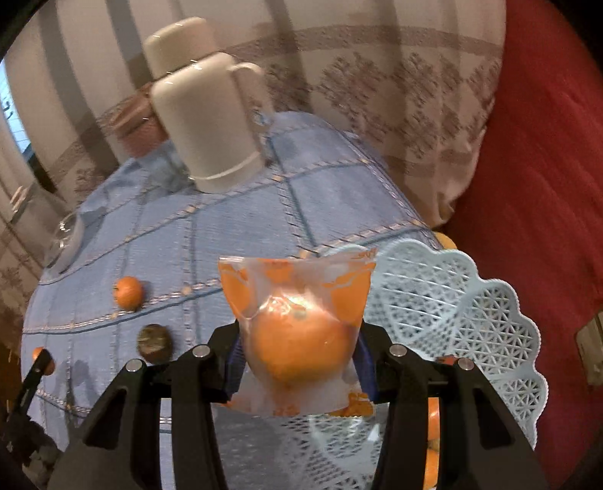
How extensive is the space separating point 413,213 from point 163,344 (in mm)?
287

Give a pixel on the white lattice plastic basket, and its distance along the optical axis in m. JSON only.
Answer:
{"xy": [491, 303], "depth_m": 0.119}

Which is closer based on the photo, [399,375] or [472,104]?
[399,375]

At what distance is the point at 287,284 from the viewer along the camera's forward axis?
0.302 feet

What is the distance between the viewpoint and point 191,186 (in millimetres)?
346

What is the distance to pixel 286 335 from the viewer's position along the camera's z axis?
0.086 metres

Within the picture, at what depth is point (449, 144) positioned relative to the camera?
0.599 metres

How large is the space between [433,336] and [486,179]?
87.6cm

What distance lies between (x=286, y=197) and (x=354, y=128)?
0.313m

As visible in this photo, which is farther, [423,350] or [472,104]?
[472,104]

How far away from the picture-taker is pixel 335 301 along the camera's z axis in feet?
0.296

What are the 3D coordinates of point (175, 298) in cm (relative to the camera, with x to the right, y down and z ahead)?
(-13.2, 5.6, 21.6)

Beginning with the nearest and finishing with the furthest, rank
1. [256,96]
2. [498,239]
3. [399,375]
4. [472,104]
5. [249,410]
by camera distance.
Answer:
[399,375] < [249,410] < [256,96] < [472,104] < [498,239]

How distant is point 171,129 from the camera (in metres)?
0.246

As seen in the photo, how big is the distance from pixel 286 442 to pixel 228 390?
105 millimetres

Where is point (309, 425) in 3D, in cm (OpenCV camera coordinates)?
(0.7, 12.7, 12.9)

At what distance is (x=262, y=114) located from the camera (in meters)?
0.277

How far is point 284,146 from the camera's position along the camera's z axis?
35.2 cm
